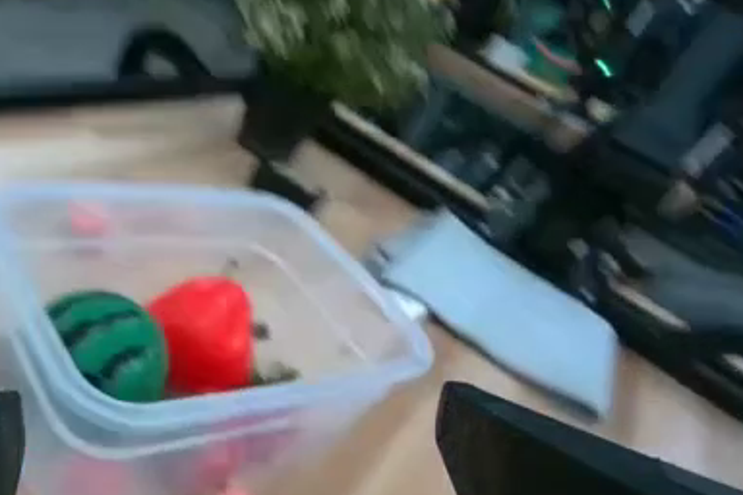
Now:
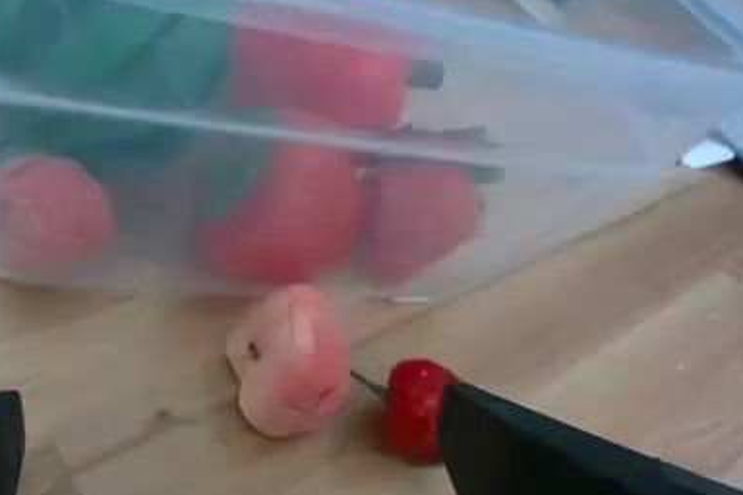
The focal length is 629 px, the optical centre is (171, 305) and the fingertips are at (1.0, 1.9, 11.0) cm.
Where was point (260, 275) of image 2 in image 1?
[205, 481]
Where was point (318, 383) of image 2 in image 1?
out of view
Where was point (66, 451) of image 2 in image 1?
out of view
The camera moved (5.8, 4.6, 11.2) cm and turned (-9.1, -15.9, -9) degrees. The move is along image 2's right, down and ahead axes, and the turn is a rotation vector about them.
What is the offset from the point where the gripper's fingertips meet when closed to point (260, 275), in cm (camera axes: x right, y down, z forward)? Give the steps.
Same point in image 1: (205, 481)
Lens distortion: small
Corrected for the turn = (205, 481) rotated by (9.1, 15.9, 9) degrees = (362, 400)
Parallax in y = 400 - 275 = 125 px
Pixels from centre = 400 - 305 = 95 px
Depth = (focal length * move down - pixels from centre * move ahead) / parallax = (629 * 4.6 - 95 * 11.2) / 125 = (2893.4 - 1064) / 125 = 1829.4 / 125 = 14.6 cm
Right of the camera = (x - centre x) * depth / focal length = (260 - 171) * 14.6 / 629 = 2.1 cm
Down from the camera = (y - centre y) * depth / focal length = (275 - 305) * 14.6 / 629 = -0.7 cm
From the fingertips = (right, down, depth) - fingertips = (2.1, -0.7, 14.6) - (1.0, 1.9, 11.0) = (1.1, -2.6, 3.6) cm
Between the fingers? no
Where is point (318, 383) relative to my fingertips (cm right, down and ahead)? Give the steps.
Same point in image 1: out of view, so can't triangulate
Depth ≈ 12.9 cm
Right of the camera = (x - centre x) * depth / focal length = (318 - 171) * 12.9 / 629 = 3.0 cm
Down from the camera = (y - centre y) * depth / focal length = (383 - 305) * 12.9 / 629 = 1.6 cm
From the fingertips = (right, down, depth) - fingertips = (3.0, 1.6, 12.9) - (1.0, 1.9, 11.0) = (2.0, -0.3, 1.9) cm
Between the fingers? no
